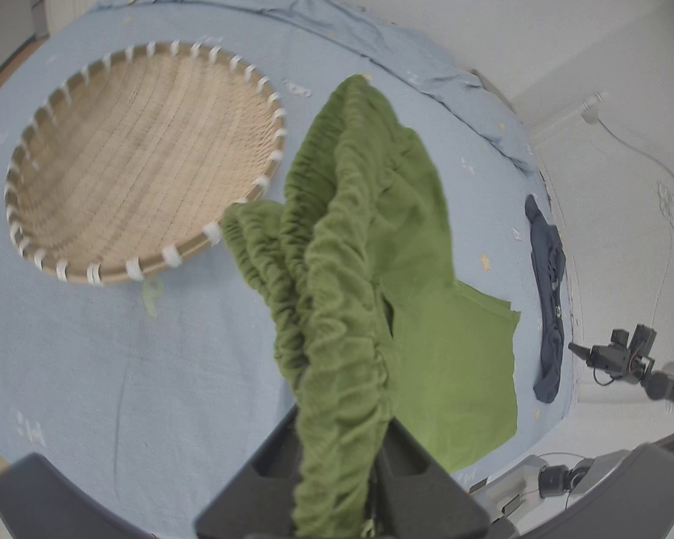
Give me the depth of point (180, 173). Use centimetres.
19.3 centimetres or so.

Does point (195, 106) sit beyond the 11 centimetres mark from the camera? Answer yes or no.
yes

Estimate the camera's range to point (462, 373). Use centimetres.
That's 25.8 centimetres.

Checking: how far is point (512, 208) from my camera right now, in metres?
Its depth is about 0.523 metres.

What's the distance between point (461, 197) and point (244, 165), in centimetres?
Around 39.8 centimetres, point to point.

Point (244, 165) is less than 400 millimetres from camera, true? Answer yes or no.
yes

